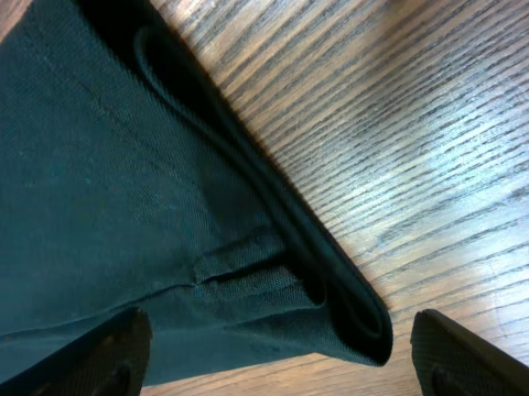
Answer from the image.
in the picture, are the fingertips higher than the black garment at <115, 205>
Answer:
no
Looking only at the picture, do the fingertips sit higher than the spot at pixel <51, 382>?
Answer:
yes
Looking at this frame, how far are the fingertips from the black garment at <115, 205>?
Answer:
3.3 in
